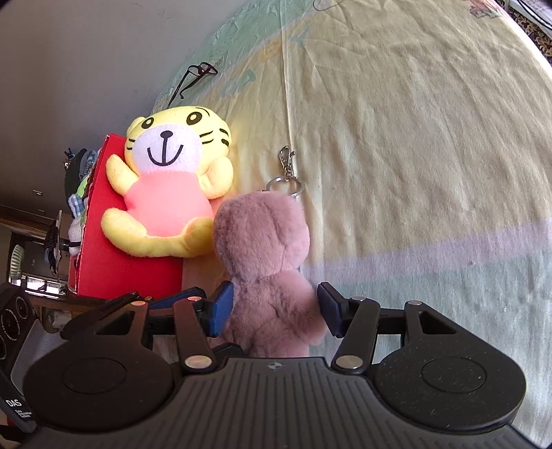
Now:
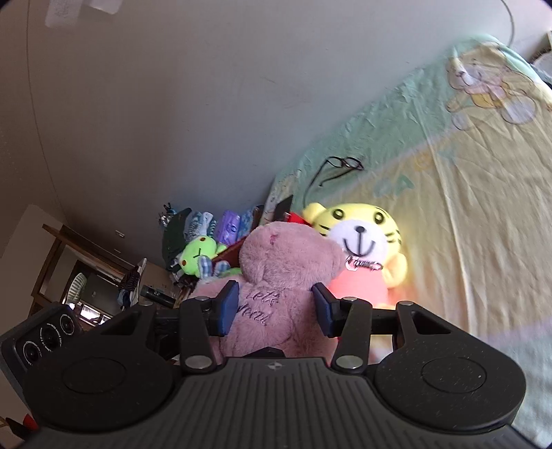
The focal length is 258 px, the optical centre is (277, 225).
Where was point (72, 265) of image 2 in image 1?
[9, 239]
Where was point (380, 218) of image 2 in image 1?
[196, 117]
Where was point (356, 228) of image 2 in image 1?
[162, 134]
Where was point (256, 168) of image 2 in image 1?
[137, 94]
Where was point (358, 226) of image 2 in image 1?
[165, 130]
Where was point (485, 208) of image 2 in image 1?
[330, 88]
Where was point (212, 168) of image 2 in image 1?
[97, 103]
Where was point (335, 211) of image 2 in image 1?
[146, 121]
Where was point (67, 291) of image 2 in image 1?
[9, 268]
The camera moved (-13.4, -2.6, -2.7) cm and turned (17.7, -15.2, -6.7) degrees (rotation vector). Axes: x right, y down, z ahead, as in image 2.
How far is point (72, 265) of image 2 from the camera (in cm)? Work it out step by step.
In image 1: (9, 239)
Lens distortion: too large to triangulate
Estimated depth ≈ 328.6 cm
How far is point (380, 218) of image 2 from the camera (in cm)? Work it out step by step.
In image 1: (196, 117)
Lens distortion: too large to triangulate
Estimated depth ≈ 30.5 cm
